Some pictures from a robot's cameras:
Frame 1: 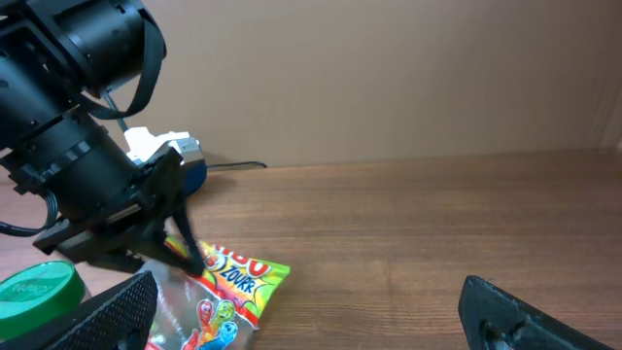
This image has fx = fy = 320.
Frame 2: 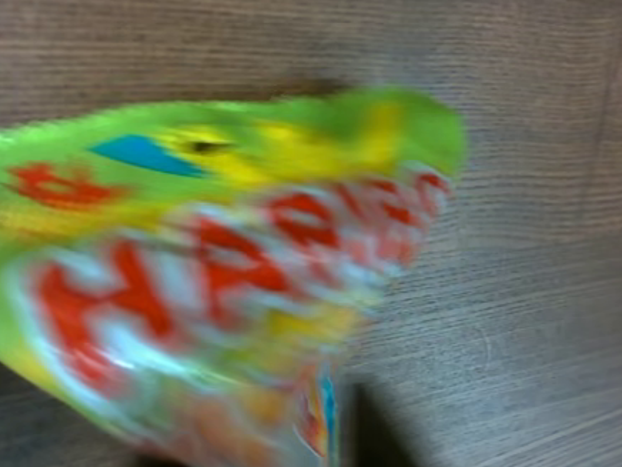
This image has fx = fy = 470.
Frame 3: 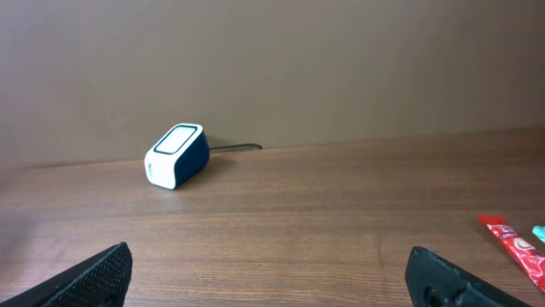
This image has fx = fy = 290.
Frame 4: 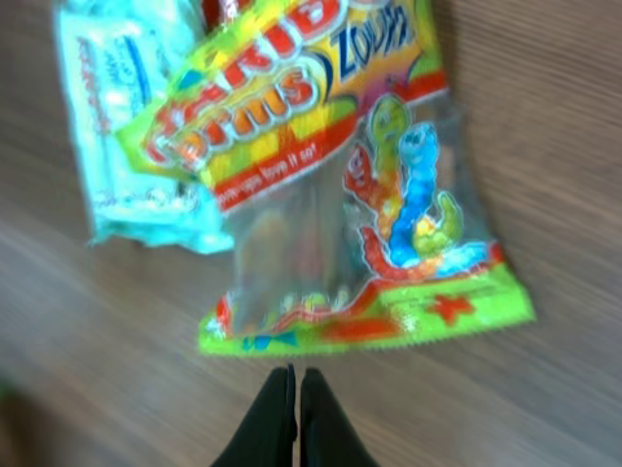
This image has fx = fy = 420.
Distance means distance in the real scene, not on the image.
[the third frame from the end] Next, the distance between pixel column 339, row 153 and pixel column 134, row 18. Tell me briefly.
The distance is about 7.0 cm.

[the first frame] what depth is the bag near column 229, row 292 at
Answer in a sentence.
The camera is 29.6 cm from the bag near column 229, row 292.

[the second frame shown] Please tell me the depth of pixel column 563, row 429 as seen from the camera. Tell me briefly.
26.8 cm.

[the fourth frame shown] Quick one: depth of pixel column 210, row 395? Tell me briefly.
It's 24.9 cm away.

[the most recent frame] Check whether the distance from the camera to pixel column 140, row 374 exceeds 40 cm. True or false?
false

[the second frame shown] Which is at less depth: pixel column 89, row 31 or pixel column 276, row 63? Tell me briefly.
That would be pixel column 89, row 31.

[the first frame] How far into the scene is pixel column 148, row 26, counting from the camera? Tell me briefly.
It's roughly 20.6 cm from the lens.

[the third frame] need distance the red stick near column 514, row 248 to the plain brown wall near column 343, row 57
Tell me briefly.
Close to 38.9 cm.

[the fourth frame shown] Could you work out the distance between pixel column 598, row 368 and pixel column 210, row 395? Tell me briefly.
Roughly 19.9 cm in a straight line.

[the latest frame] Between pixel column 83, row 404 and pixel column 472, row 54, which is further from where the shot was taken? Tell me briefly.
Pixel column 83, row 404 lies farther out.

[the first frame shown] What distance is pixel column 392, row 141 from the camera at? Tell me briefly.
Estimated at 60.6 cm.

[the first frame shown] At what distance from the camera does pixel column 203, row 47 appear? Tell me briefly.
Looks like 54.7 cm.

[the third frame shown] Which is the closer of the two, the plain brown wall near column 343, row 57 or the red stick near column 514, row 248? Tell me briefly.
the red stick

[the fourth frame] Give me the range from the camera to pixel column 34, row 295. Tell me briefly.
The camera is 27.5 cm from pixel column 34, row 295.

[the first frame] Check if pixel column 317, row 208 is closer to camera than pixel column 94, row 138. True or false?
false

